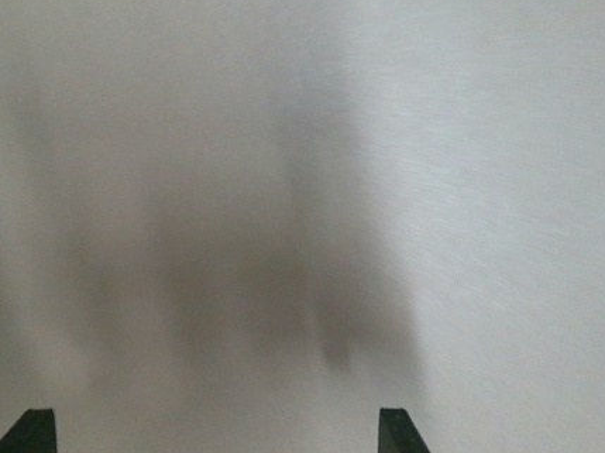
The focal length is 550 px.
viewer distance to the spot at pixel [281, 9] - 18.5 cm
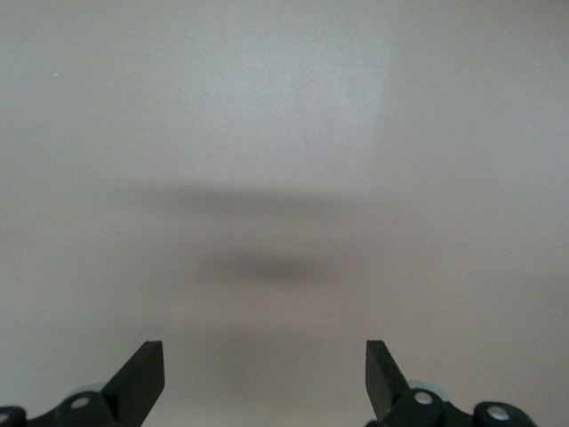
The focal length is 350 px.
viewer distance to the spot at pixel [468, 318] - 48.5 cm
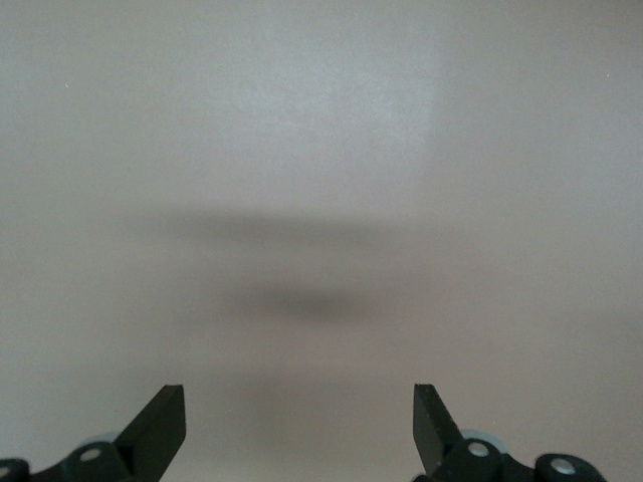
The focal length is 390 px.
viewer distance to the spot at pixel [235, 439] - 49.6 cm
